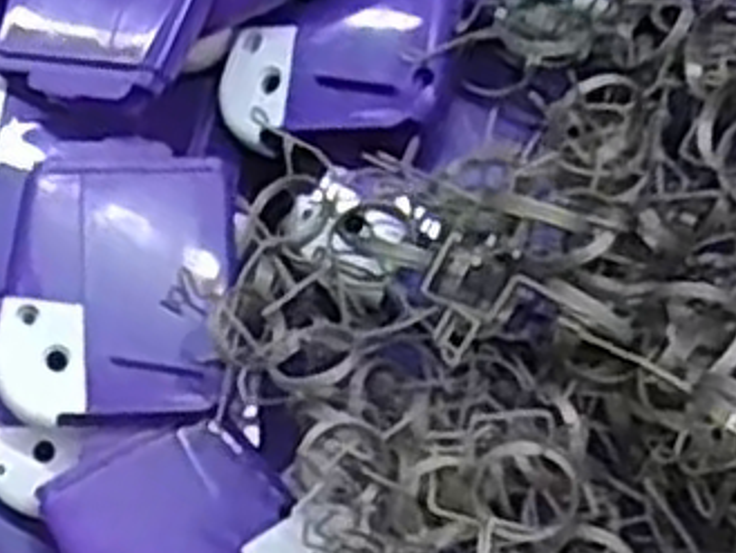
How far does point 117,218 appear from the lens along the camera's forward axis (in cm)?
29.3

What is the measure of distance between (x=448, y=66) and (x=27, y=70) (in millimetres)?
92

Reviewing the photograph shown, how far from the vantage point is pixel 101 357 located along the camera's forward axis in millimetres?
288

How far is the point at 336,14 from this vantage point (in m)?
0.30

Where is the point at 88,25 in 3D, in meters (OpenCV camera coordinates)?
(-0.061, -0.055, 0.294)

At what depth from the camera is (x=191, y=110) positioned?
315 millimetres

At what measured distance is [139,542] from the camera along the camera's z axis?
0.29 metres

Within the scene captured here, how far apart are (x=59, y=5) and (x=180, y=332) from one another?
78 mm

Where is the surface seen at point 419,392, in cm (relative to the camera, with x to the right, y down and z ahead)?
(1.0, 2.3, 27.3)

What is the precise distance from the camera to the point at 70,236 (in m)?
0.29

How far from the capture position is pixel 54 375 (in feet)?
0.94

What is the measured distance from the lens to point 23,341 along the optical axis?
28.6 cm

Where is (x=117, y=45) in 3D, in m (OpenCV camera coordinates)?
(-0.054, -0.050, 0.290)

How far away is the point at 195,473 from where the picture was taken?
0.29m

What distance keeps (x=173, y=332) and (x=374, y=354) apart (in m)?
0.05

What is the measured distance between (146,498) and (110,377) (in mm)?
28
